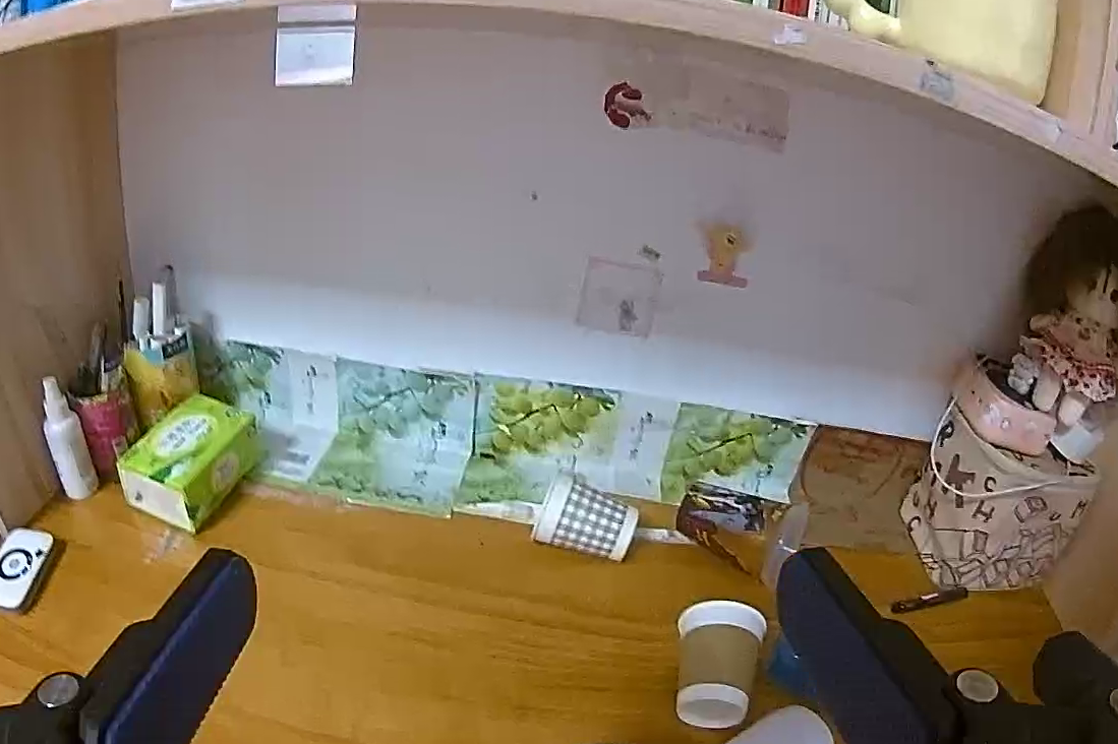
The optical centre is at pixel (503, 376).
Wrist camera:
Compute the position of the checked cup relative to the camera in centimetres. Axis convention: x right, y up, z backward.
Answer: [6.7, -12.3, -53.4]
